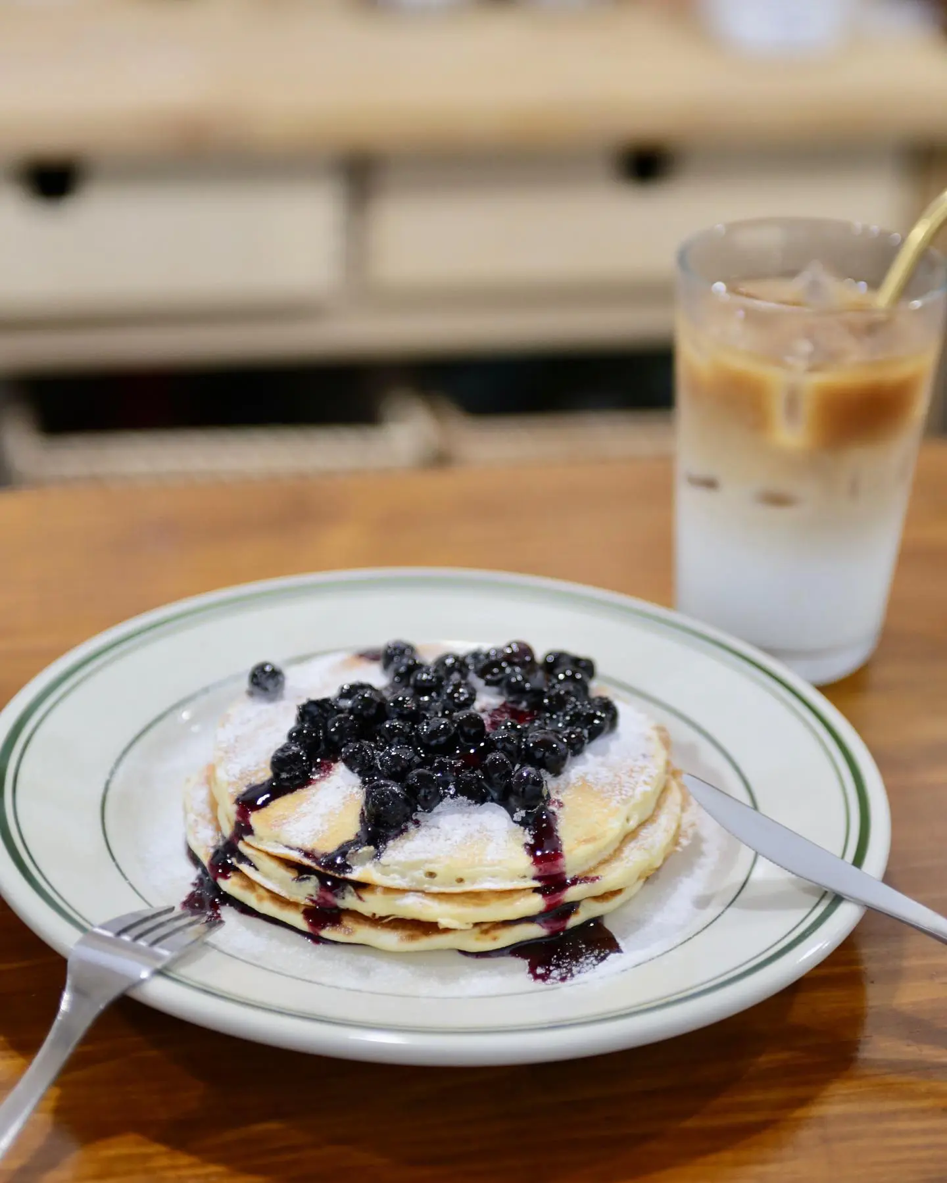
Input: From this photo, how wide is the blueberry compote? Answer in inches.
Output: 3.9
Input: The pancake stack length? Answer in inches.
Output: 5.5
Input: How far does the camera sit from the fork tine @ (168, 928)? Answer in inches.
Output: 21.4
